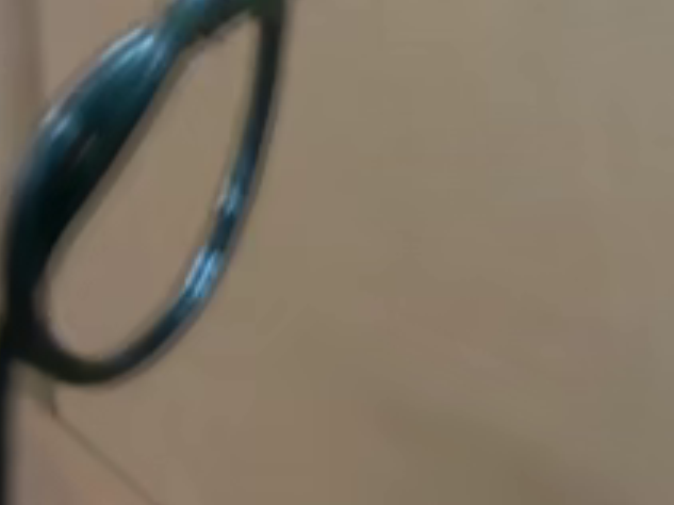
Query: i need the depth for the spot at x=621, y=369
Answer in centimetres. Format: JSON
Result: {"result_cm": 51.6}
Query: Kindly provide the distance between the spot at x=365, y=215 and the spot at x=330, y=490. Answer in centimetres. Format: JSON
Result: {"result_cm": 21.6}
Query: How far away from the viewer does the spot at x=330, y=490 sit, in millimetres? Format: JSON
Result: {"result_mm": 743}
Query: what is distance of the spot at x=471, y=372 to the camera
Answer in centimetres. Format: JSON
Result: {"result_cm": 60.2}
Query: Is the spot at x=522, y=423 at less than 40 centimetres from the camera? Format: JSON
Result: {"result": false}
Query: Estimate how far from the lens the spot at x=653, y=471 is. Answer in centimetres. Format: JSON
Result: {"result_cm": 51.5}
